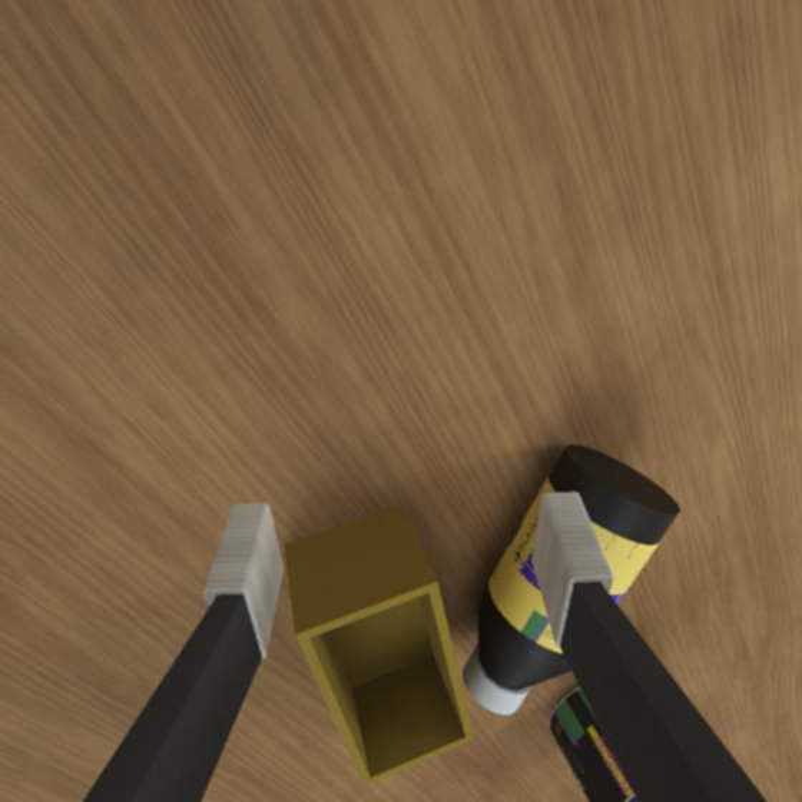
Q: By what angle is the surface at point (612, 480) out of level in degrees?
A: 90°
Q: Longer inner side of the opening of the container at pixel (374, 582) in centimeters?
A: 9.2 centimeters
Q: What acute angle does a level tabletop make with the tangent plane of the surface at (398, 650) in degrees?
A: 0°
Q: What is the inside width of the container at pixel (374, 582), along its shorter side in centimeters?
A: 4.4 centimeters
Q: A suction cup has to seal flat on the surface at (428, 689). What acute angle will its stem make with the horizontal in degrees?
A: 0°
